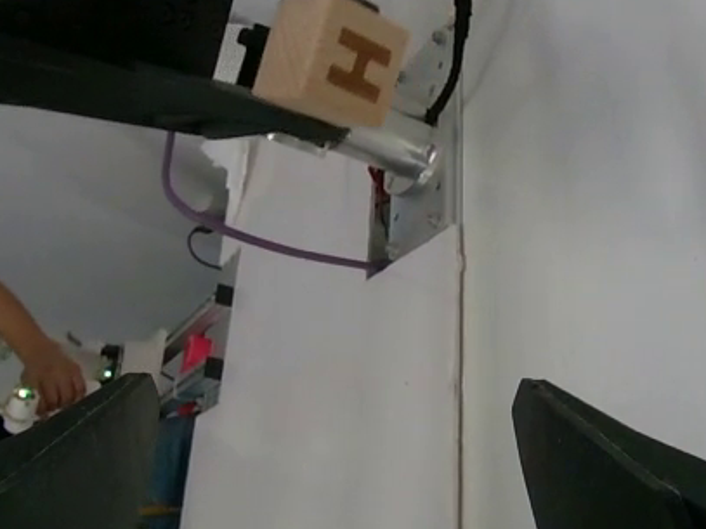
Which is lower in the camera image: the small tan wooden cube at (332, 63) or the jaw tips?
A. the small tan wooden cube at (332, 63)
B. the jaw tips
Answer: B
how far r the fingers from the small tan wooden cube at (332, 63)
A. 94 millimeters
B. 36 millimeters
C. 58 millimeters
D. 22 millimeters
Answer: A
